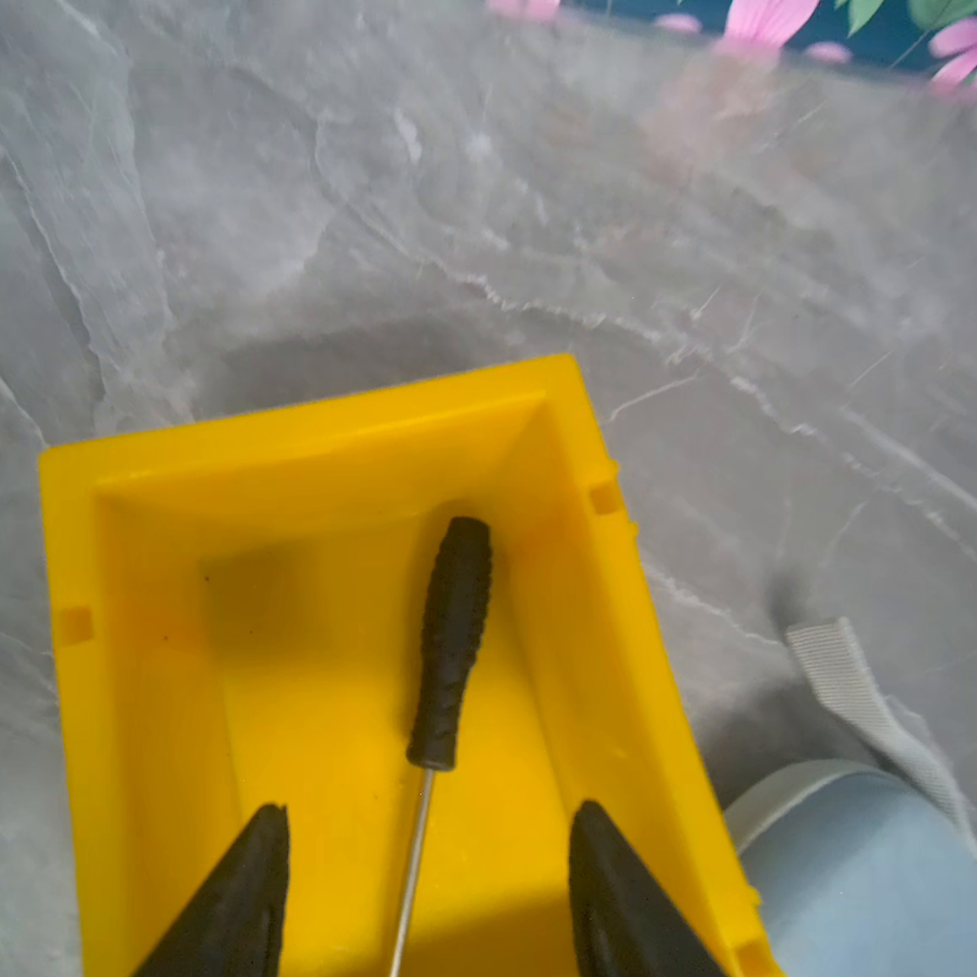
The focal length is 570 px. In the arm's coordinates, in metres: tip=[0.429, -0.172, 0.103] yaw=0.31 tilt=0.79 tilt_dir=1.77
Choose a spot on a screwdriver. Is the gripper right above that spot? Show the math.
Screwdriver: at (458, 585)
Going straight down, the gripper lands at: (400, 779)
Gap right in the picture: about 0.015 m
Gap up in the picture: about 0.052 m
Picture right, in the arm's axes = (cos(yaw), sin(yaw)) = (cos(0.31), sin(0.31)) = (0.952, 0.305)
Picture up, in the arm's axes = (-sin(yaw), cos(yaw)) = (-0.305, 0.952)
Move = gap right * picture right + gap up * picture up = 0.015 * (0.952, 0.305) + 0.052 * (-0.305, 0.952) = (-0.002, 0.054) m
Goal = tip + move = (0.429, -0.172) + (-0.002, 0.054) = (0.427, -0.118) m
Length of the move = sqrt((-0.002)^2 + 0.054^2) = 0.054 m
Lined up (within 0.02 m)? 0.054 >= 0.02, so no
